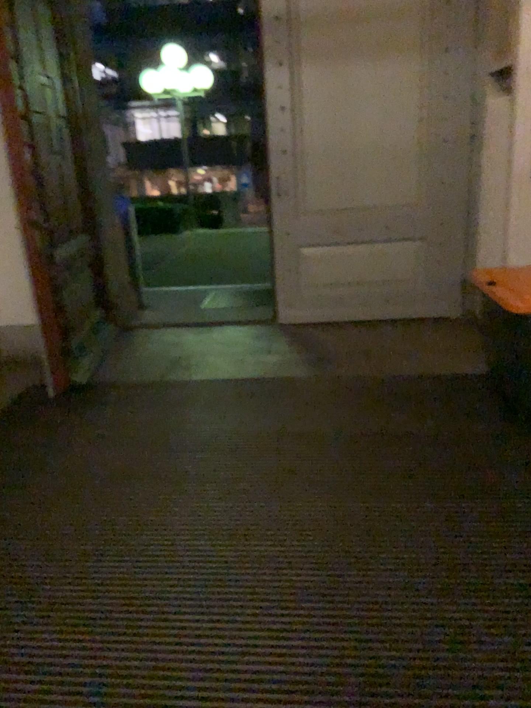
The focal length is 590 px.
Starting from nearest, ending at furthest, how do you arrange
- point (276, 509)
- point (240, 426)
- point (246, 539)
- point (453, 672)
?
point (453, 672)
point (246, 539)
point (276, 509)
point (240, 426)

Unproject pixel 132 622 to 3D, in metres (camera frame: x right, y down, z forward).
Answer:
(-0.43, 0.91, 1.96)

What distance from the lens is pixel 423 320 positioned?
4.84m

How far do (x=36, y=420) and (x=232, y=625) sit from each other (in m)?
2.13

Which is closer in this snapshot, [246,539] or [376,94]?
[246,539]

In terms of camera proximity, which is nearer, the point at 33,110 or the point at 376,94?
the point at 33,110

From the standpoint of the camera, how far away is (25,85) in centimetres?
337

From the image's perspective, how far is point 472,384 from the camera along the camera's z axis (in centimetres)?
362

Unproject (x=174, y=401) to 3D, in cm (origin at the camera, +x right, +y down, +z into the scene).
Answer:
(-56, 34, 368)

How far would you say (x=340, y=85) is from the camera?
4.41 metres

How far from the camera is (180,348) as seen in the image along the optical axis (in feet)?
15.3

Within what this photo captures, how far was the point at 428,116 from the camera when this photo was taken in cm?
439

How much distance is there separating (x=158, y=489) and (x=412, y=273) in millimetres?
2931

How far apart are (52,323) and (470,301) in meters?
3.19

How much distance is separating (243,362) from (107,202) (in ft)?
5.72

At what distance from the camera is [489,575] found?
6.74 ft

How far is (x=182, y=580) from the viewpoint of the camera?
2.13 m

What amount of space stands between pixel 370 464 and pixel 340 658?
3.78 feet

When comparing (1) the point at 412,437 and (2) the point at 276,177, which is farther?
(2) the point at 276,177

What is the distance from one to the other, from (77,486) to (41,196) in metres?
1.74

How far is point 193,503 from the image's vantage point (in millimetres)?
2600

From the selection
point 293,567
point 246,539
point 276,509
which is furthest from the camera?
point 276,509

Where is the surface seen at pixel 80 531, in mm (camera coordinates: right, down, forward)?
(-762, 765, 2457)
